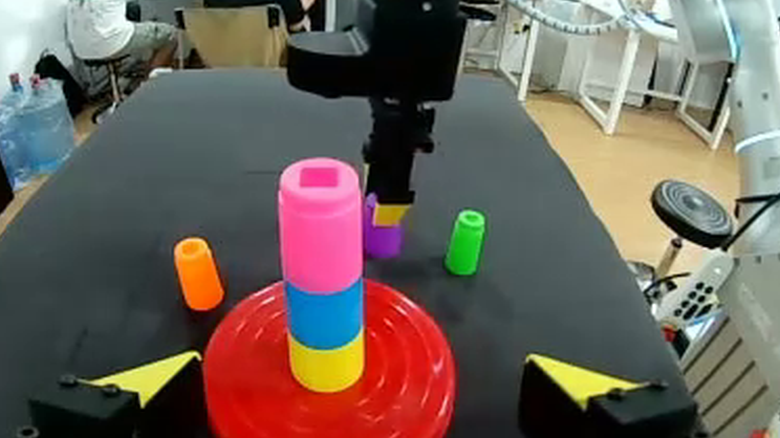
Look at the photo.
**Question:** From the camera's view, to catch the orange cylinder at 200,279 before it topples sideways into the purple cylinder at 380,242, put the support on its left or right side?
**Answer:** right

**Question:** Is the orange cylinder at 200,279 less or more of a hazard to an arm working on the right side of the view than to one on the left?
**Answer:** less

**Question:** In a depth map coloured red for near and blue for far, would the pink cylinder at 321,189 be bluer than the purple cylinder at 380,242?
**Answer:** no

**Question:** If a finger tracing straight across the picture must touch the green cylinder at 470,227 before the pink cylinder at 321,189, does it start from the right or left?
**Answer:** right

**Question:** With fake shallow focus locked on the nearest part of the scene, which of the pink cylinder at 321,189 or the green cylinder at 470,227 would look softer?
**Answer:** the green cylinder

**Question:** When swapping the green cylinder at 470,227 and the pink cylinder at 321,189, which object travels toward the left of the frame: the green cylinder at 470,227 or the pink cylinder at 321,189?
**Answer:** the green cylinder

